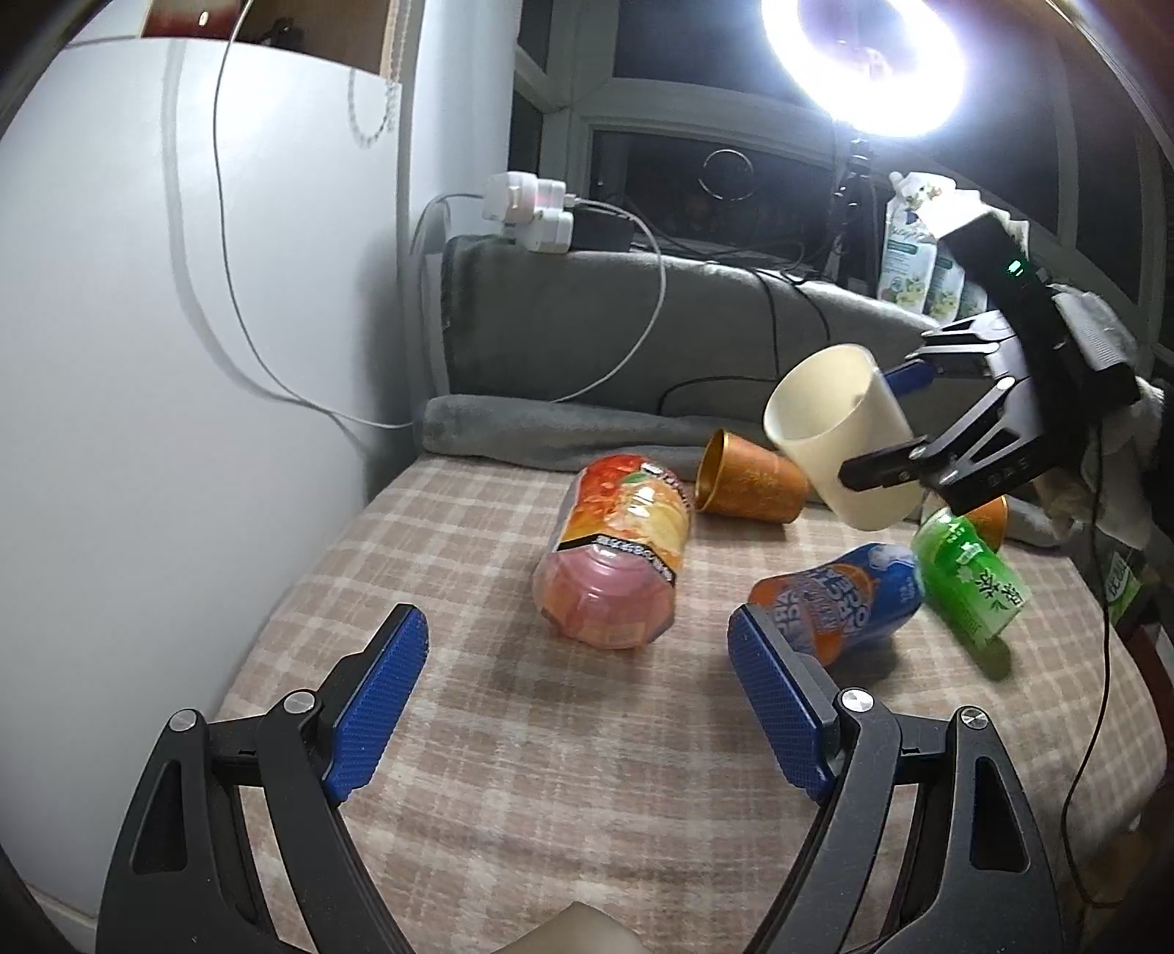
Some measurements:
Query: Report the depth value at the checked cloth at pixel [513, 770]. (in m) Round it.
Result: It's about 0.18 m away.
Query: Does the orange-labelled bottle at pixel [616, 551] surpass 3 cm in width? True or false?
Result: True
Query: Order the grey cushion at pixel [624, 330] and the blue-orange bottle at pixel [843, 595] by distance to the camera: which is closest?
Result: The blue-orange bottle is closer.
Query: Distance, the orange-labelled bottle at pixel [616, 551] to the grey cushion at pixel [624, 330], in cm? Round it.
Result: It comes to 25 cm.
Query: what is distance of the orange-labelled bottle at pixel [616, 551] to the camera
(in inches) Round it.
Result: Close to 8 in.
